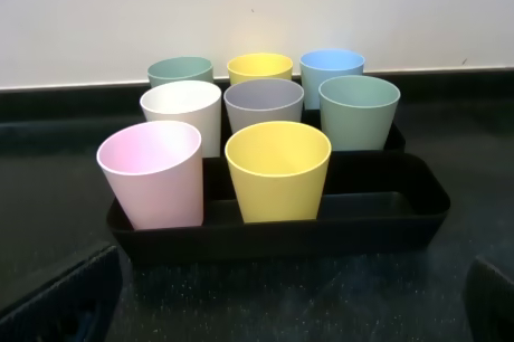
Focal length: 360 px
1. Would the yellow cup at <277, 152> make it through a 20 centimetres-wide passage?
yes
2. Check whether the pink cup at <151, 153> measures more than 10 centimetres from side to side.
no
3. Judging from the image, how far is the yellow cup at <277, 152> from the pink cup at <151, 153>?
Just about 10.5 centimetres.
